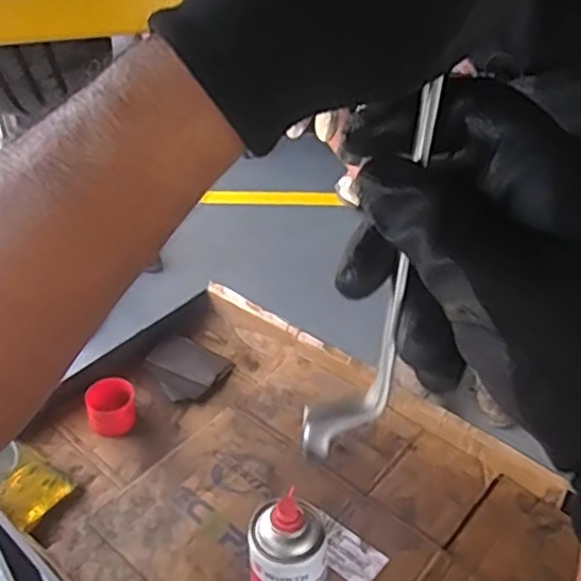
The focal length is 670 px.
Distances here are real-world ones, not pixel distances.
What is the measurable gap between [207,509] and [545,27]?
1.190 m

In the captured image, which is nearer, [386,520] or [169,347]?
[386,520]

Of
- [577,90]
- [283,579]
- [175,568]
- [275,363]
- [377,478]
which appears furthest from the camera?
[577,90]

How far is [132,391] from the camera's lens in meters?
0.925

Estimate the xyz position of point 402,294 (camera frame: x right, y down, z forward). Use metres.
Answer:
(0.039, 0.001, 0.239)

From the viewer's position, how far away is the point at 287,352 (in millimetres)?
1019

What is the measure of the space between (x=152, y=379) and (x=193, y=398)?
7.5 cm

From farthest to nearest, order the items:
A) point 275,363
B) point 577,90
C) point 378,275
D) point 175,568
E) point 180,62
point 577,90 > point 275,363 > point 175,568 > point 378,275 > point 180,62

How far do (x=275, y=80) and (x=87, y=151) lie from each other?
2.36 inches

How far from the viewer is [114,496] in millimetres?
815

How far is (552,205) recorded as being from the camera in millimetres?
197

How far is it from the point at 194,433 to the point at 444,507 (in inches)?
13.17

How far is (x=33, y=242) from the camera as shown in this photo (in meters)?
0.205

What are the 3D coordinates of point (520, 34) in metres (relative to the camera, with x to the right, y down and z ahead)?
(0.459, -0.513, 1.379)

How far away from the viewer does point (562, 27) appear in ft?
4.640

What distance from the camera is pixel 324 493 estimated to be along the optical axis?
79.7 cm

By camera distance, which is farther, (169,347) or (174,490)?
(169,347)

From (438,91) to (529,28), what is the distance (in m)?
1.343

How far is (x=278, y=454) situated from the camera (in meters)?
0.843

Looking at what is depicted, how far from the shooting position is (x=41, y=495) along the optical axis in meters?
0.796

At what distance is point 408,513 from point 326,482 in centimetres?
9.9

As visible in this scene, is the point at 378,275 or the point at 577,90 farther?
the point at 577,90

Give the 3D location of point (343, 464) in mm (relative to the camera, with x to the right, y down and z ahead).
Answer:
(63, 210, 822)
